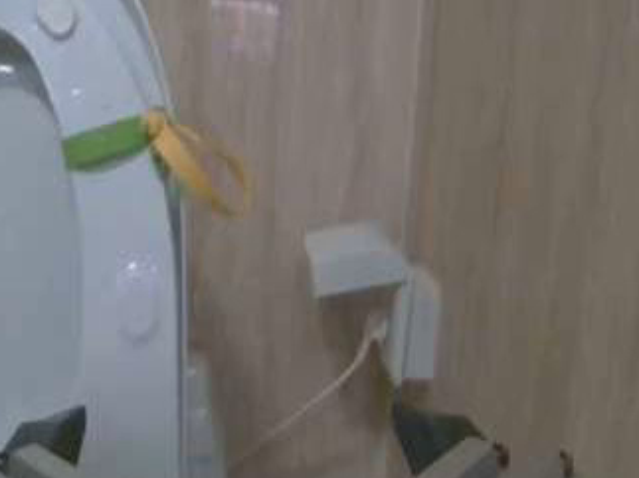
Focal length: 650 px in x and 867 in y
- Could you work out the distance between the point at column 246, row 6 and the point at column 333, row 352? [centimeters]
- Close to 38.9cm.
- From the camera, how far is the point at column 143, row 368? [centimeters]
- Estimated at 51.8cm.
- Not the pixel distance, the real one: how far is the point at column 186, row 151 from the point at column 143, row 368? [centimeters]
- It comes to 14.0cm.
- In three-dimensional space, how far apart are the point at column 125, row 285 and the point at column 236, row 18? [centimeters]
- About 42.1cm, straight-line.
